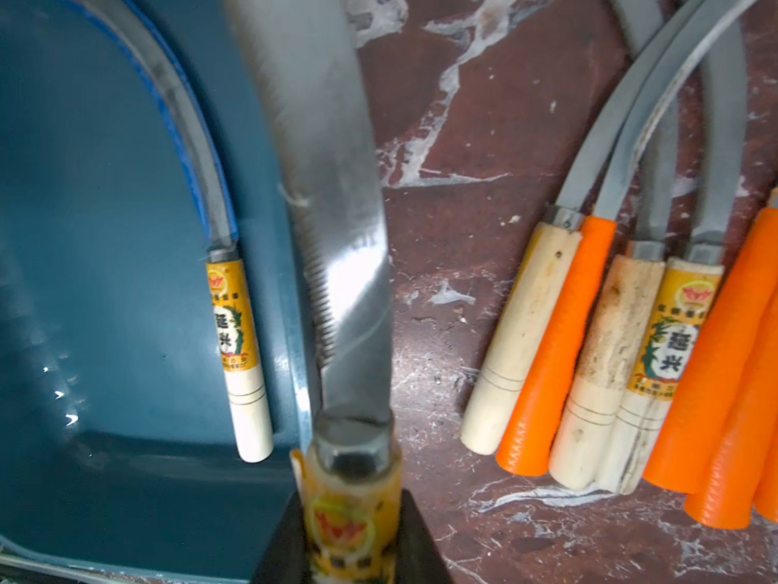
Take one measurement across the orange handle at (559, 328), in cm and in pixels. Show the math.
True size ≈ 14.4 cm
Edges: (518, 474), (592, 217)
Size in the image = sqrt((592 - 518)^2 + (474 - 217)^2) = 267 px
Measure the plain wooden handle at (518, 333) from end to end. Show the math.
True size ≈ 12.6 cm
Edges: (473, 451), (560, 227)
Size in the image = sqrt((560 - 473)^2 + (451 - 227)^2) = 240 px
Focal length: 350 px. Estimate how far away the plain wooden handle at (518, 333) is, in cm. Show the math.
Depth = focal length * true size / size in the image = 350 * 12.6 / 240 = 18.4 cm
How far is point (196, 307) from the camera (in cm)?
23.0
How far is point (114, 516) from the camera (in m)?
0.253
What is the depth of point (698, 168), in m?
0.168
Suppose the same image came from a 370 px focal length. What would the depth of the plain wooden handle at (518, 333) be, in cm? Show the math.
Depth = focal length * true size / size in the image = 370 * 12.6 / 240 = 19.4 cm
